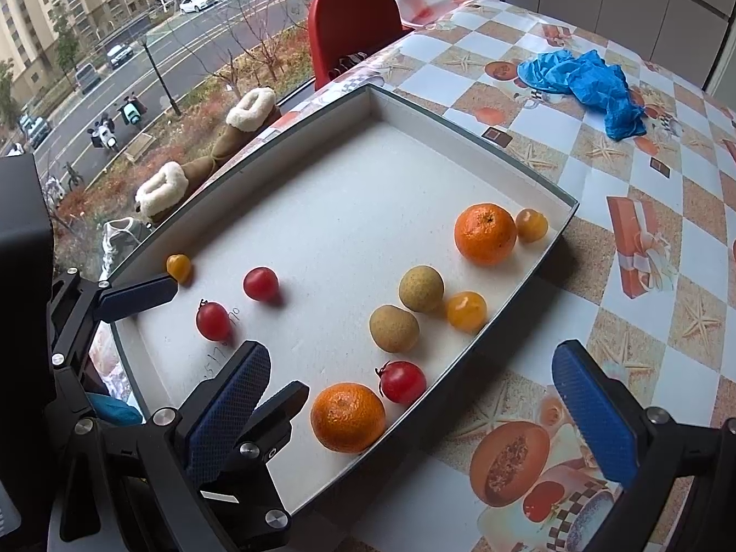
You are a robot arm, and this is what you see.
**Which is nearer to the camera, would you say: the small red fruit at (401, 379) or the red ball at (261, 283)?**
The small red fruit.

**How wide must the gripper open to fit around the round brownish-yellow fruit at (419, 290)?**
2.5cm.

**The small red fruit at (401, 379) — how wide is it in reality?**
2.5cm.

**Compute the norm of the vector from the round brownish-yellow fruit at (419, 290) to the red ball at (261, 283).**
9.8cm.

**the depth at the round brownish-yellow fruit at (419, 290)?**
18.5cm.

